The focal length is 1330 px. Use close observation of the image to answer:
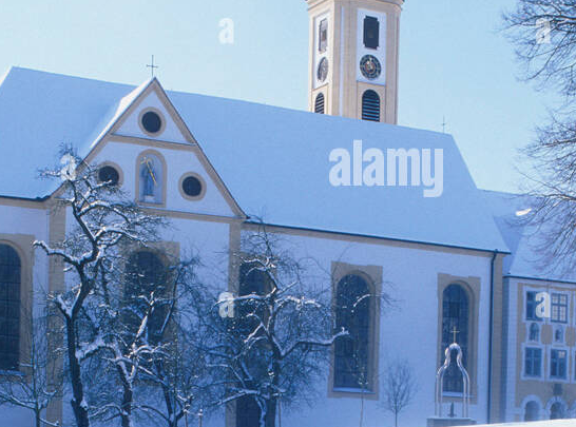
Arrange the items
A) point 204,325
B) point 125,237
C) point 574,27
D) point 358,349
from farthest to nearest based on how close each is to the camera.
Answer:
point 358,349, point 204,325, point 125,237, point 574,27

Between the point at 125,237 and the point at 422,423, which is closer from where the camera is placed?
the point at 125,237

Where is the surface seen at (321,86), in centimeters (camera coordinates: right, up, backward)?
(183, 695, -7340)

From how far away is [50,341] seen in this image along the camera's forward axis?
1747 inches

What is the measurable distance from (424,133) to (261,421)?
18.9 m

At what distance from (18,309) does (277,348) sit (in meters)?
9.92

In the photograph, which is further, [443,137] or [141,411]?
[443,137]

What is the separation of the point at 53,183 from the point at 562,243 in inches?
976

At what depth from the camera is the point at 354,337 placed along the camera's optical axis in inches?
2169

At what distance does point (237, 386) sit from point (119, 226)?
774cm

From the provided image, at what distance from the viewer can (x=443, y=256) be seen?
57.6m

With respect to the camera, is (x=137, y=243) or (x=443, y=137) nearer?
(x=137, y=243)

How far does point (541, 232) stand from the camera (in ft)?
161

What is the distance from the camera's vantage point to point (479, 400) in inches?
2257

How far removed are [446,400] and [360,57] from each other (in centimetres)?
2211

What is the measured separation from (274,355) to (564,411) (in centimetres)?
2037

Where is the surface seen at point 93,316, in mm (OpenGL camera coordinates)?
(-5811, -3099, -40527)

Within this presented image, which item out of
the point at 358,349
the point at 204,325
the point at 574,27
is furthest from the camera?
the point at 358,349

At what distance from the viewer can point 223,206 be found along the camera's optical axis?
5129 cm

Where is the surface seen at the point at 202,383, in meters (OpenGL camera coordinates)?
(-2.92, -5.80, -45.91)

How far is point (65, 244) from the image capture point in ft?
138

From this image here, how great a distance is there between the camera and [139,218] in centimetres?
4059

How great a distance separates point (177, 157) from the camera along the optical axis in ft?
166
